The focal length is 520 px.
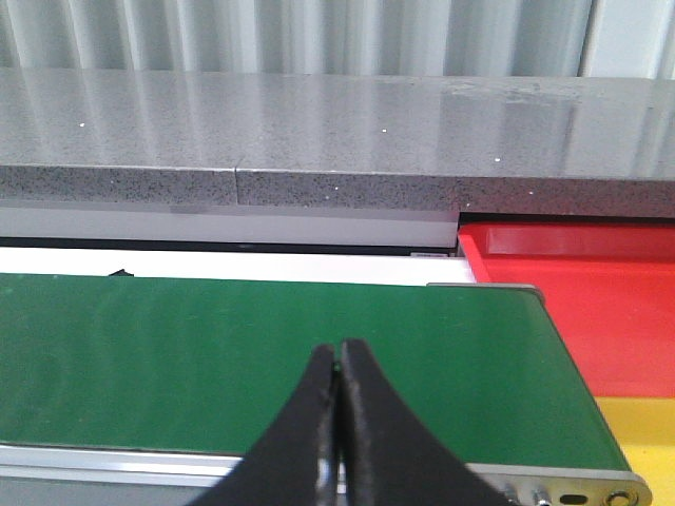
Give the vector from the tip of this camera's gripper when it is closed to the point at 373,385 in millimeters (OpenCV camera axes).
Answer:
(4, -7, -25)

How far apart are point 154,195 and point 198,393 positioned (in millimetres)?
302

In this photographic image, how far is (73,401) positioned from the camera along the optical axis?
26.2cm

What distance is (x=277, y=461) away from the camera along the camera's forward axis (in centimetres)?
7.0

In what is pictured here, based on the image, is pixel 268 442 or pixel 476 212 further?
pixel 476 212

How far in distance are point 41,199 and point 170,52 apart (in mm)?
528

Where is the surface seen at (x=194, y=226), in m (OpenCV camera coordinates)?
(-0.147, -0.015, 0.547)

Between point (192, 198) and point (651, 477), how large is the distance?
1.407 ft

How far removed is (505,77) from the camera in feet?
3.164

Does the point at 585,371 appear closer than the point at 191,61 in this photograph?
Yes

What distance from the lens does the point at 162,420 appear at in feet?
0.822

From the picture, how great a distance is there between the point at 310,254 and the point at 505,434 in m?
0.336

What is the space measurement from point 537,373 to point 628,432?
0.093 metres

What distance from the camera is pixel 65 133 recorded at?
61.3 centimetres

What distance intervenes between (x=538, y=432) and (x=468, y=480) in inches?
8.05

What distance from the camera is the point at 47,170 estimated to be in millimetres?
514

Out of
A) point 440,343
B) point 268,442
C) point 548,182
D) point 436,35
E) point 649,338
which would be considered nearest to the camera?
point 268,442

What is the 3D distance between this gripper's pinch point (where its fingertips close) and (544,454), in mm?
159

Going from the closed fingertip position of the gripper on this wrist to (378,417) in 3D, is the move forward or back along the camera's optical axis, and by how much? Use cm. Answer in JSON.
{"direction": "back", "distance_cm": 3.6}

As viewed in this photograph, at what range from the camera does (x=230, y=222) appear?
54.3 centimetres

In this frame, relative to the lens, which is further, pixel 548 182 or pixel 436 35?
pixel 436 35

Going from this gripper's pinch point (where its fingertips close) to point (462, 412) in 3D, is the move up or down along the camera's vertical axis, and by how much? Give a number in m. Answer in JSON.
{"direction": "down", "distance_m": 0.052}

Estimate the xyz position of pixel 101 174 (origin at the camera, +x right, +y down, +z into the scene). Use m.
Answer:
(-0.228, -0.065, 0.512)

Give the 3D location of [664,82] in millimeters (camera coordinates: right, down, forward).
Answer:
(584, -279, 924)

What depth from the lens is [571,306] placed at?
0.460 m

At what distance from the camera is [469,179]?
19.32 inches

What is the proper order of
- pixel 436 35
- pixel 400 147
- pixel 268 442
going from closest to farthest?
1. pixel 268 442
2. pixel 400 147
3. pixel 436 35
